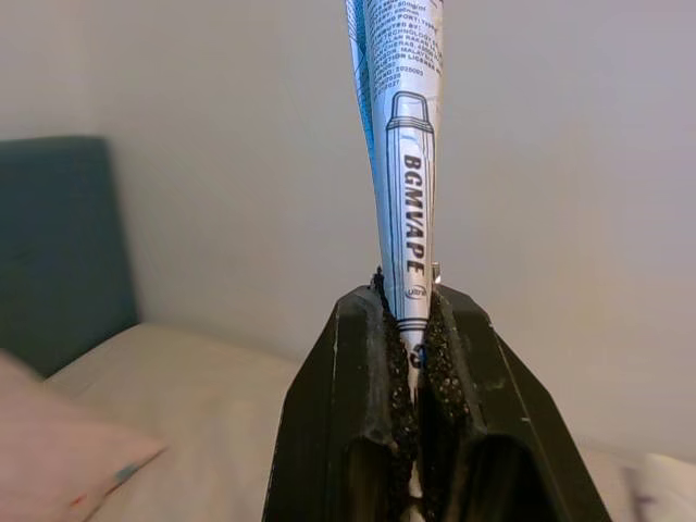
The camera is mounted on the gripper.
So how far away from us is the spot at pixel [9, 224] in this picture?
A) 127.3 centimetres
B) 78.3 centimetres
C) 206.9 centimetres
B)
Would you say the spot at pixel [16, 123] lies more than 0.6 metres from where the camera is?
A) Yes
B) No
A)
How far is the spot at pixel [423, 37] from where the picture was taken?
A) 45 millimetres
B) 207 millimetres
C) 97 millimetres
C)
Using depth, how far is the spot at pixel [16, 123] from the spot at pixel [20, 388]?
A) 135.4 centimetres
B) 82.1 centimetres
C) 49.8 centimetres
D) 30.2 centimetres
C)
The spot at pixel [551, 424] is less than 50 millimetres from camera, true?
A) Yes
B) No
B)
